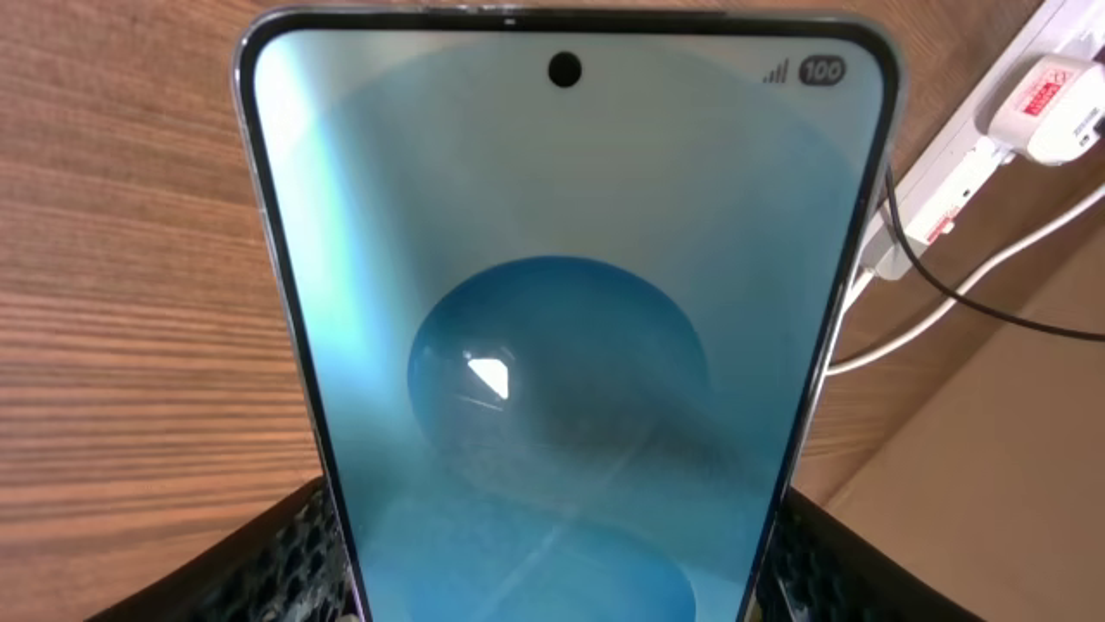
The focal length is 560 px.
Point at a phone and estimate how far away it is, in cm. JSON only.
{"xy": [565, 184], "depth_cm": 6.6}
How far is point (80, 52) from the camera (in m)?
0.150
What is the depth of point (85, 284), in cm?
18.5
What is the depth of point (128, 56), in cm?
15.4
